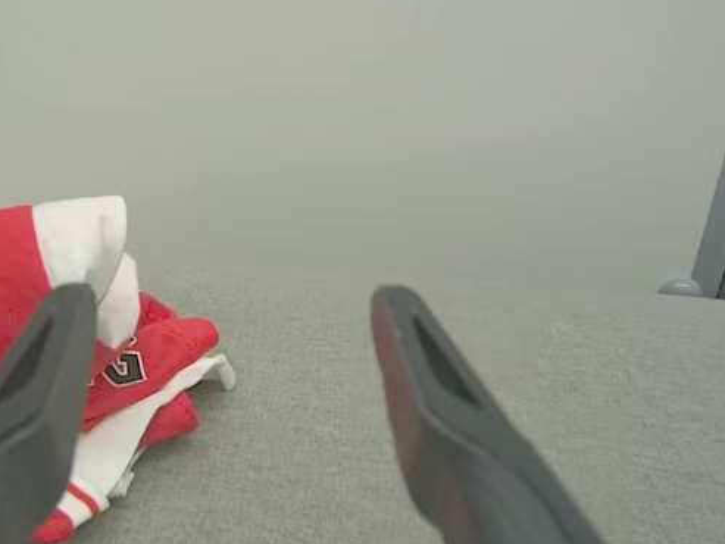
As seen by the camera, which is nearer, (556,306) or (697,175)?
(556,306)

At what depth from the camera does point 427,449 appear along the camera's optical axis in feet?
0.27

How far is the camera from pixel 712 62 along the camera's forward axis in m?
0.68

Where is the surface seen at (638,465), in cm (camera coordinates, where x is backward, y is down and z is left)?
(-31.4, 8.0, -11.1)

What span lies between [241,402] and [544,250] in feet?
1.64

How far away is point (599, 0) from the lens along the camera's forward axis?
659 mm

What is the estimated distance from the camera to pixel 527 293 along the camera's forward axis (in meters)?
0.46

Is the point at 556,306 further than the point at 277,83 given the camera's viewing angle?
No

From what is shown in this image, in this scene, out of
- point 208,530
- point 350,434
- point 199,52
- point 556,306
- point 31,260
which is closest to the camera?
point 31,260

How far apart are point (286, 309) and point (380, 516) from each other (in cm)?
16.8

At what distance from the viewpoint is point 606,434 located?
13.00 inches

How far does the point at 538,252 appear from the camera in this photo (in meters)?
0.77

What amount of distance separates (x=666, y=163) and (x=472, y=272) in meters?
0.21

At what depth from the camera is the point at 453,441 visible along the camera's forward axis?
0.08m

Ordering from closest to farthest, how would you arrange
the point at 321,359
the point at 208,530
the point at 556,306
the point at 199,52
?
the point at 208,530, the point at 321,359, the point at 556,306, the point at 199,52

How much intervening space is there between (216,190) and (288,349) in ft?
1.41

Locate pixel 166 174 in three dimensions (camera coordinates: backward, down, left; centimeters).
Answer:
(-76.7, -10.6, 21.4)

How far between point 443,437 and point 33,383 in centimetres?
4.7

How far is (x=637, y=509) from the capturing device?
0.952 feet

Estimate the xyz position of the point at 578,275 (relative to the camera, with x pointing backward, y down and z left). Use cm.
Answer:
(-77.5, 0.5, -21.7)

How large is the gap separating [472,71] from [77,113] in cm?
41.3

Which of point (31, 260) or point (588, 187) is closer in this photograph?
point (31, 260)

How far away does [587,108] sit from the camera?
2.298 feet
